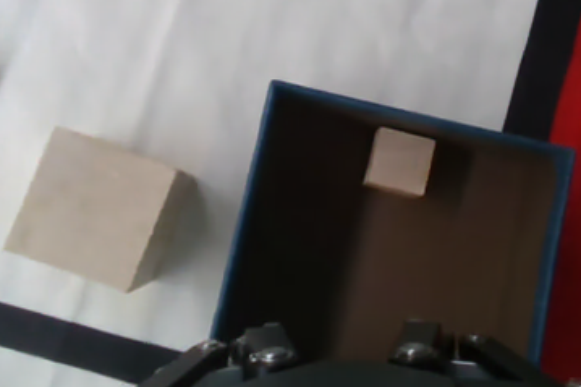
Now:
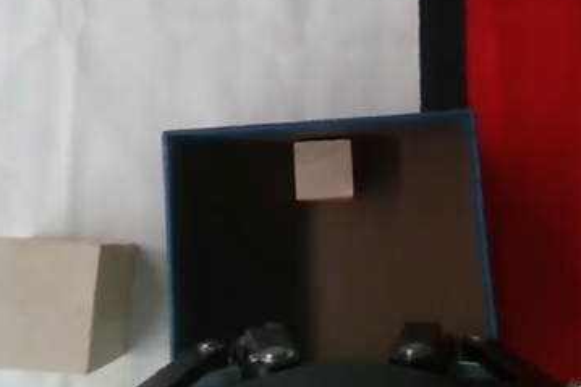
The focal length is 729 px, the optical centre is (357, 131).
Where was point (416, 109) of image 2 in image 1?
[500, 128]
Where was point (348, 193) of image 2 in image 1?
[418, 191]
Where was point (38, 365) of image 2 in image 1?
[83, 268]
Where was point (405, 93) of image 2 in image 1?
[493, 109]
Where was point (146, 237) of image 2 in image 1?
[206, 171]
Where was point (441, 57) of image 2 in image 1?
[536, 86]
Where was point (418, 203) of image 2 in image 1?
[475, 220]
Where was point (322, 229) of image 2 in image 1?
[375, 217]
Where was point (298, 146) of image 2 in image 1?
[383, 131]
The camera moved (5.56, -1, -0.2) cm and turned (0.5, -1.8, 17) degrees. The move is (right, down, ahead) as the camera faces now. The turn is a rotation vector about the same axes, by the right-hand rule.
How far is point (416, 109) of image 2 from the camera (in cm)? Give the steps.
In image 1: (500, 128)
Lens distortion: small
Corrected for the turn = (500, 128) rotated by (-0.5, 1.8, -17) degrees = (517, 89)
Shift in x = 517 - 416 = 101 px
Pixels from centre = 517 - 357 = 160 px
Depth = (focal length * move right - pixels from centre * move ahead) / shift = (729 * 5.56 - 160 * (-0.2)) / 101 = (4053.24 - (-32)) / 101 = 4085.24 / 101 = 40.4 cm
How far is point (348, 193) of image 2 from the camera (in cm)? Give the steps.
In image 1: (418, 191)
Lens distortion: small
Corrected for the turn = (418, 191) rotated by (-0.5, 1.8, -17) degrees = (457, 174)
Shift in x = 457 - 348 = 109 px
Pixels from centre = 457 - 357 = 100 px
Depth = (focal length * move right - pixels from centre * move ahead) / shift = (729 * 5.56 - 100 * (-0.2)) / 109 = (4053.24 - (-20)) / 109 = 4073.24 / 109 = 37.4 cm
